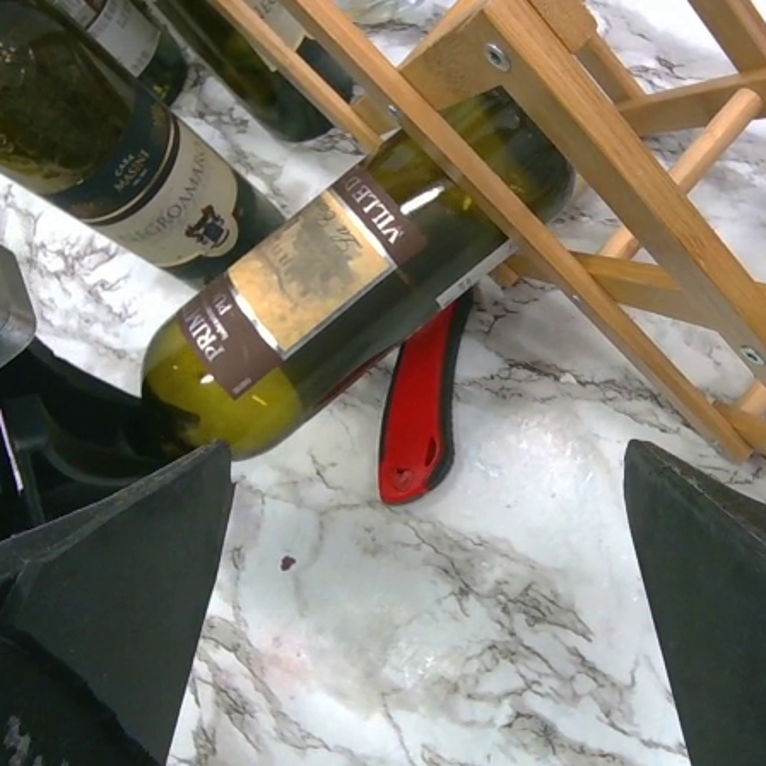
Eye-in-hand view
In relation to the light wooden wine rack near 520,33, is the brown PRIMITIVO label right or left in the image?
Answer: Left
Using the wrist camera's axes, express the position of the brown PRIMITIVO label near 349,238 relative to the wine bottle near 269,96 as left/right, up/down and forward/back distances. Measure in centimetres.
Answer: Right: 7.4cm, then down: 12.0cm, then back: 15.1cm
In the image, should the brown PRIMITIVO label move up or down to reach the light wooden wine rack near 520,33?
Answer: Up
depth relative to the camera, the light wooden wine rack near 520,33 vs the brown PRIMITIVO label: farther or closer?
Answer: Closer
